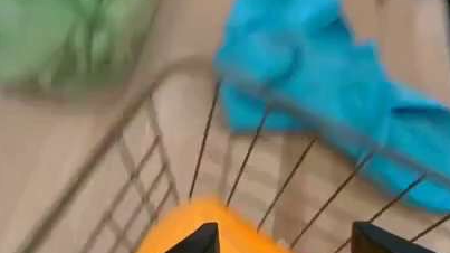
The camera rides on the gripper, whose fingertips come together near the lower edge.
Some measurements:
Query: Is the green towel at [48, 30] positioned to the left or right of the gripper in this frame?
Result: Confirmed: left.
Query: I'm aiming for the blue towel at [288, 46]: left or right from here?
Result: Right, I think.
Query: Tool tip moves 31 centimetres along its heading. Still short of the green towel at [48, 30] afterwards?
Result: no
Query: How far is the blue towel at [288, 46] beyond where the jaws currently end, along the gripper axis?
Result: Around 24.9 centimetres to go.
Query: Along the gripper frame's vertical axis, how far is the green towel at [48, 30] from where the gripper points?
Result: Go 6.8 centimetres up.
